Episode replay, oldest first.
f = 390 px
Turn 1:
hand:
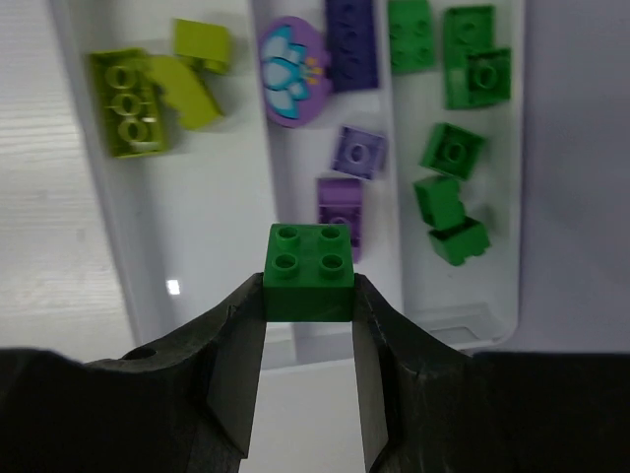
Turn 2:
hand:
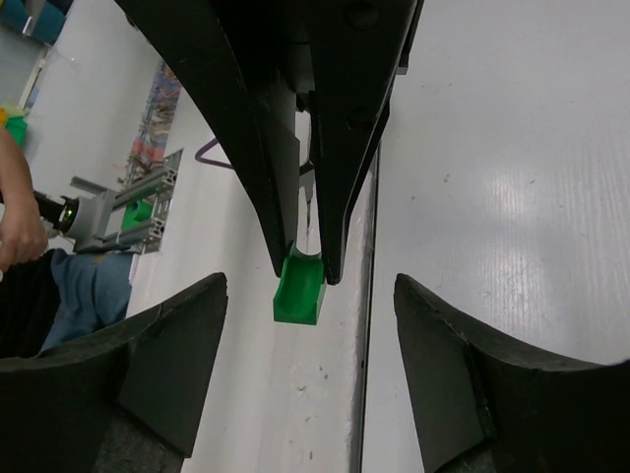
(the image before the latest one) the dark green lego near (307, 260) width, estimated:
3 cm
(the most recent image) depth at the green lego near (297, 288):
14 cm
